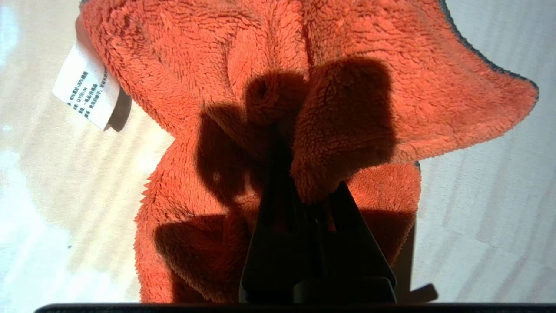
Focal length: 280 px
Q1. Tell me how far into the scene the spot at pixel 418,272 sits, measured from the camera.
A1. About 6.3 in

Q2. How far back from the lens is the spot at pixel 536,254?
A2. About 6.4 in

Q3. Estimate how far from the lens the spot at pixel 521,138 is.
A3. About 6.1 in

